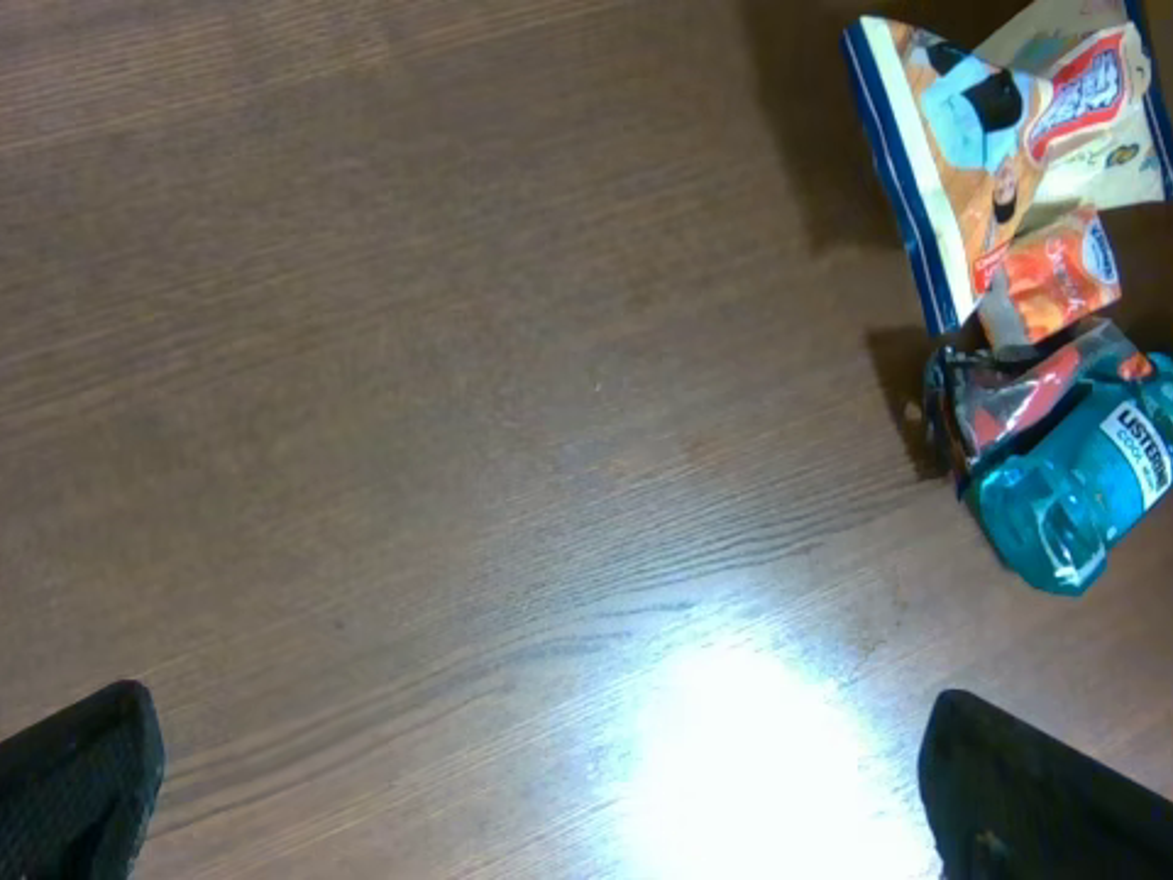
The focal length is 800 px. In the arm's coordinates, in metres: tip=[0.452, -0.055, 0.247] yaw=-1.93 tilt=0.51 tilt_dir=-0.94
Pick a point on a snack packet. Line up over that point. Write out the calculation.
Snack packet: pixel (1052, 279)
Going straight down, the gripper lands at: (369, 512)
Offset right in the picture ≈ 0.338 m
Offset up in the picture ≈ 0.112 m
Picture right, in the arm's axes = (cos(yaw), sin(yaw)) = (cos(-1.93), sin(-1.93)) = (-0.352, -0.936)
Picture up, in the arm's axes = (-sin(yaw), cos(yaw)) = (0.936, -0.352)
Move = offset right × picture right + offset up × picture up = 0.338 × (-0.352, -0.936) + 0.112 × (0.936, -0.352) = (-0.014, -0.356) m
Goal = tip + move = (0.452, -0.055) + (-0.014, -0.356) = (0.438, -0.411) m
Length of the move = √((-0.014)² + (-0.356)²) = 0.356 m
Lined up already (within 0.02 m)? 0.356 ≥ 0.02, so no
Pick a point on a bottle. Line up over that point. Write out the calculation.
Bottle: pixel (1069, 492)
Going straight down, the gripper lands at: (369, 512)
Offset right in the picture ≈ 0.339 m
Offset up in the picture ≈ 0.004 m
Picture right, in the arm's axes = (cos(yaw), sin(yaw)) = (cos(-1.93), sin(-1.93)) = (-0.352, -0.936)
Picture up, in the arm's axes = (-sin(yaw), cos(yaw)) = (0.936, -0.352)
Move = offset right × picture right + offset up × picture up = 0.339 × (-0.352, -0.936) + 0.004 × (0.936, -0.352) = (-0.116, -0.319) m
Goal = tip + move = (0.452, -0.055) + (-0.116, -0.319) = (0.336, -0.374) m
Length of the move = √((-0.116)² + (-0.319)²) = 0.339 m
Lined up already (within 0.02 m)? 0.339 ≥ 0.02, so no
